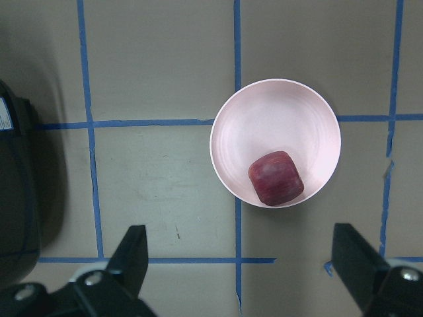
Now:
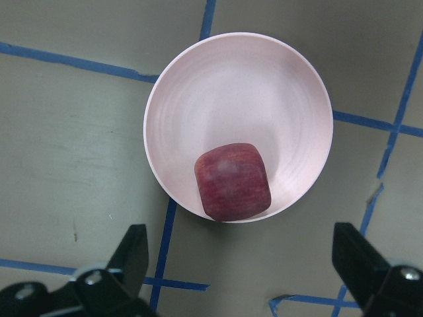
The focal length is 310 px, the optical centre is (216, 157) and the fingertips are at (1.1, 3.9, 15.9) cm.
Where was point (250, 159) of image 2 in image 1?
[283, 160]
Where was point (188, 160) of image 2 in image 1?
[243, 170]
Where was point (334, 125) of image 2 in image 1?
[342, 126]
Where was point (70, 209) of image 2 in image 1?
[172, 217]
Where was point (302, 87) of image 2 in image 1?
[312, 105]
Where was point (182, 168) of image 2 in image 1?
[240, 176]
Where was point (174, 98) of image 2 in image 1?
[225, 131]
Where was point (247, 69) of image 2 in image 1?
[271, 101]
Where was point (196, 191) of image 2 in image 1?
[252, 189]
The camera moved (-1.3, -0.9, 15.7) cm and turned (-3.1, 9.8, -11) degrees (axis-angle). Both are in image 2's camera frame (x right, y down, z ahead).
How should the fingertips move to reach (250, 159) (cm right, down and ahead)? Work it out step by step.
In image 1: (283, 160)
Lens distortion: small
Corrected for the turn = (283, 160) rotated by (3.1, -9.8, 11) degrees = (229, 151)
Parallax in x = 229 - 250 = -21 px
Pixels from centre = 229 - 216 = 13 px
Depth = (focal length * move right - pixels from centre * move ahead) / parallax = (310 * (-1.3) - 13 * 15.7) / (-21) = (-403 - 204.1) / (-21) = -607.1 / (-21) = 28.9 cm
Right of the camera = (x - centre x) * depth / focal length = (250 - 216) * 28.9 / 310 = 3.2 cm
Down from the camera = (y - centre y) * depth / focal length = (159 - 157) * 28.9 / 310 = 0.2 cm
From the fingertips = (right, down, depth) - fingertips = (3.2, 0.2, 28.9) - (1.1, 3.9, 15.9) = (2.1, -3.7, 13.0) cm
If I closed now, would that point be between the fingertips? no
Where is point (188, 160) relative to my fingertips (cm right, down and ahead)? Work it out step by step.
In image 1: (243, 170)
Lens distortion: small
Corrected for the turn = (243, 170) rotated by (3.1, -9.8, 11) degrees = (189, 153)
Parallax in y = 153 - 160 = -7 px, too small to triangulate
Depth ~ 34.3 cm
Right of the camera = (x - centre x) * depth / focal length = (188 - 216) * 34.3 / 310 = -3.1 cm
Down from the camera = (y - centre y) * depth / focal length = (160 - 157) * 34.3 / 310 = 0.3 cm
From the fingertips = (right, down, depth) - fingertips = (-3.1, 0.3, 34.3) - (1.1, 3.9, 15.9) = (-4.2, -3.6, 18.4) cm
If I closed now, would that point be between the fingertips? no
